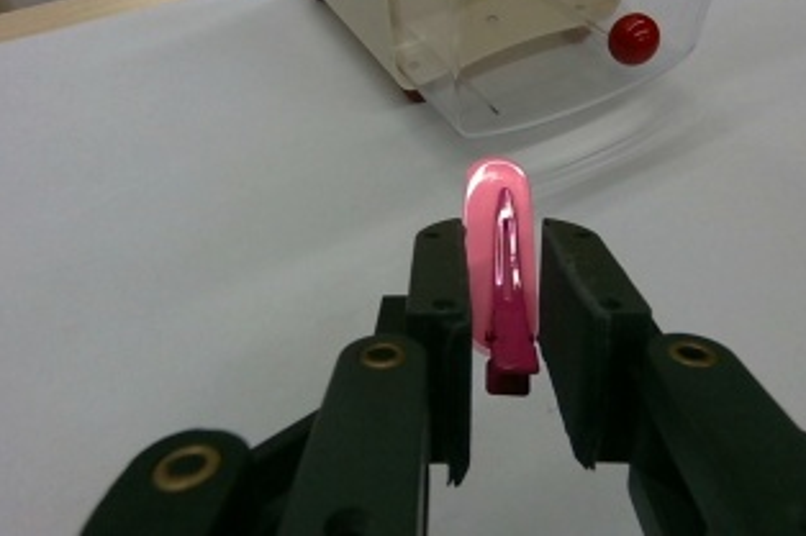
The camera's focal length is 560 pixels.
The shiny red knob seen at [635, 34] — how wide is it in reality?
Roughly 16 mm

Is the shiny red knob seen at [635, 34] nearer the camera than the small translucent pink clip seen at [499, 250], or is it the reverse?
The small translucent pink clip

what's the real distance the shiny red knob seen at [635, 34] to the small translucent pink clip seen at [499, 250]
Roughly 119 mm

